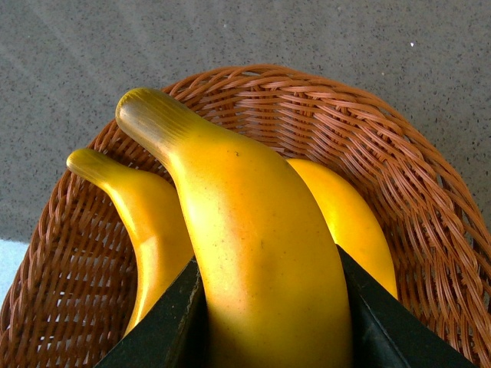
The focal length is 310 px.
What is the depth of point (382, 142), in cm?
16.6
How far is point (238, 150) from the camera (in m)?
0.081
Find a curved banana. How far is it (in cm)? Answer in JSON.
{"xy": [354, 225], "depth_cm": 16.0}
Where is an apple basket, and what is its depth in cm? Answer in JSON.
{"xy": [69, 302], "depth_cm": 18.2}
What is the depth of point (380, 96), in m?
0.242
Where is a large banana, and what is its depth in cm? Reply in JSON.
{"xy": [266, 252], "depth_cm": 6.9}
